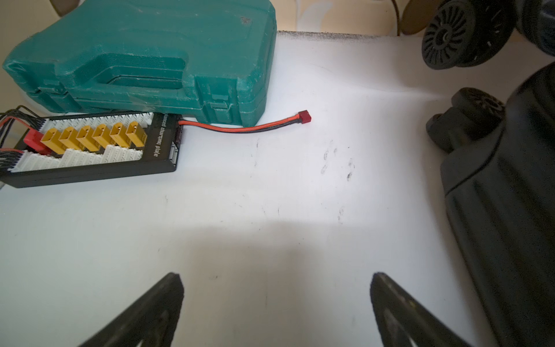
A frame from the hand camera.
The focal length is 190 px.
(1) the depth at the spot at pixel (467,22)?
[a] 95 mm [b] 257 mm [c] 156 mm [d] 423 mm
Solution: c
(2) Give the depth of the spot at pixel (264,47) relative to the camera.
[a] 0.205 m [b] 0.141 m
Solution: a
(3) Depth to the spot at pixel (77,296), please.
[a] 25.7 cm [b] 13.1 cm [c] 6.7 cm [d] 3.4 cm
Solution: b
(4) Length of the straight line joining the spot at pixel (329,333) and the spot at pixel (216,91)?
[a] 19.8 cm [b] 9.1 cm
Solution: a
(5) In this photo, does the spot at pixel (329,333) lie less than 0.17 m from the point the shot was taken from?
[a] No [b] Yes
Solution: b
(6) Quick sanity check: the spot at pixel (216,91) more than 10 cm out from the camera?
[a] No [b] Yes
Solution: b
